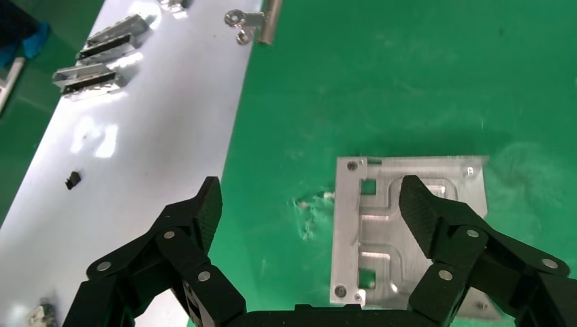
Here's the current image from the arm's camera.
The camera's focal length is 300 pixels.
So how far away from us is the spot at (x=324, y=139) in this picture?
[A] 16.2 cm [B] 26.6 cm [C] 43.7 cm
B
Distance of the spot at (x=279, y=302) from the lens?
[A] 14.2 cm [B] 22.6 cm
B
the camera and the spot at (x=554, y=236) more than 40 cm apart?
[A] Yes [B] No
B
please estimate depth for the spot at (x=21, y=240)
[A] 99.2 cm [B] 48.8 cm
B
